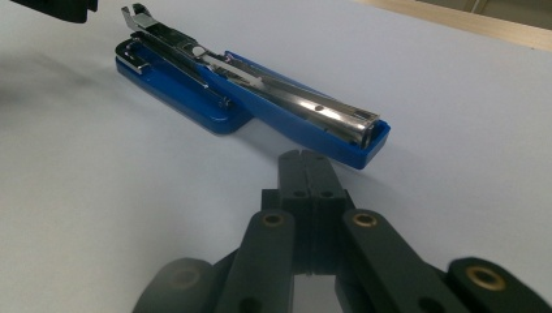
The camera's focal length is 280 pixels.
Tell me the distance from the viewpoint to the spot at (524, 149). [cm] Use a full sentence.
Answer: The estimated depth of the spot at (524, 149) from the camera is 16.0 cm.
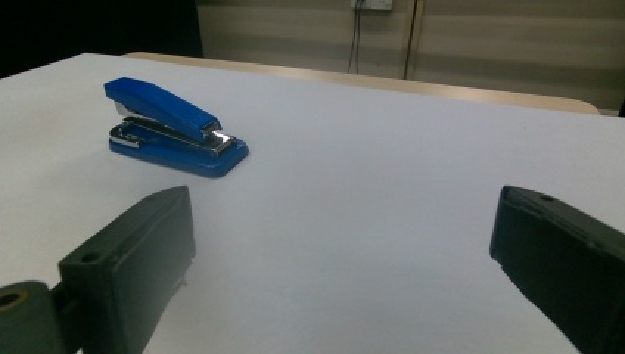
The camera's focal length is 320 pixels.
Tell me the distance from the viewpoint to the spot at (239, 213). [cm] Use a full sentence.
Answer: The estimated depth of the spot at (239, 213) from the camera is 22.6 cm.
